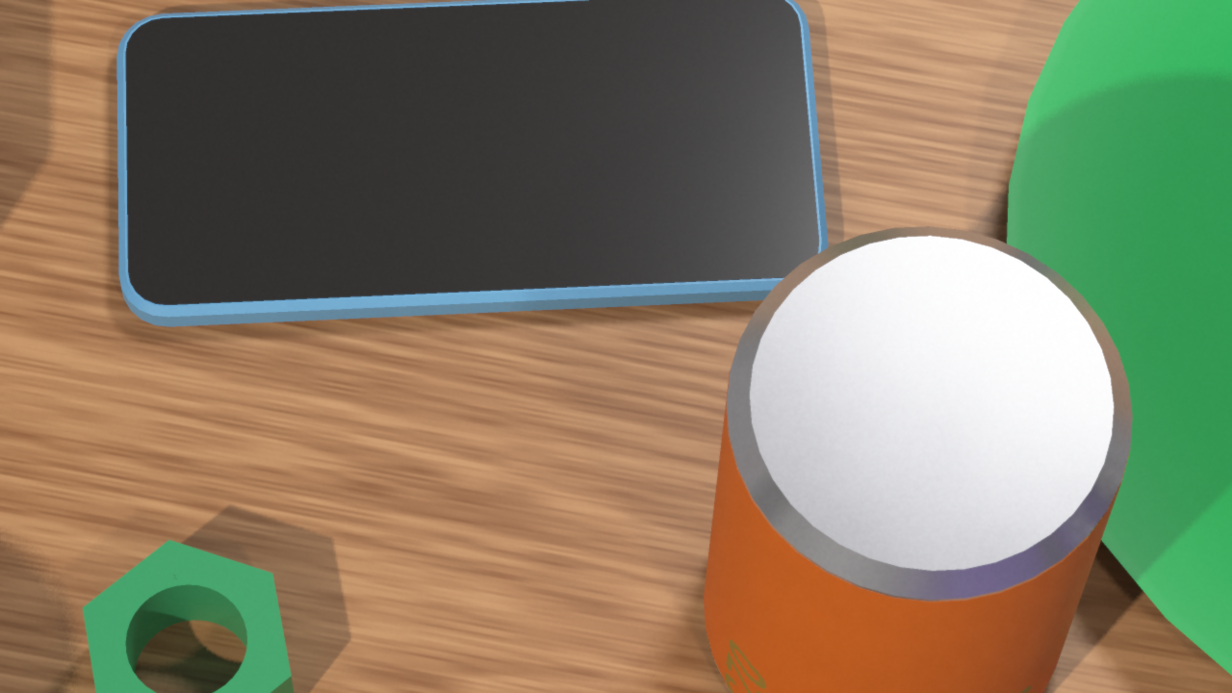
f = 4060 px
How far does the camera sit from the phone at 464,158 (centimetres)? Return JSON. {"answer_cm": 86.8}
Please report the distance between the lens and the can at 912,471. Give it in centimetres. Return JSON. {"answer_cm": 73.0}
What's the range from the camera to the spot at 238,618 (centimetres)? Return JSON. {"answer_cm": 81.8}
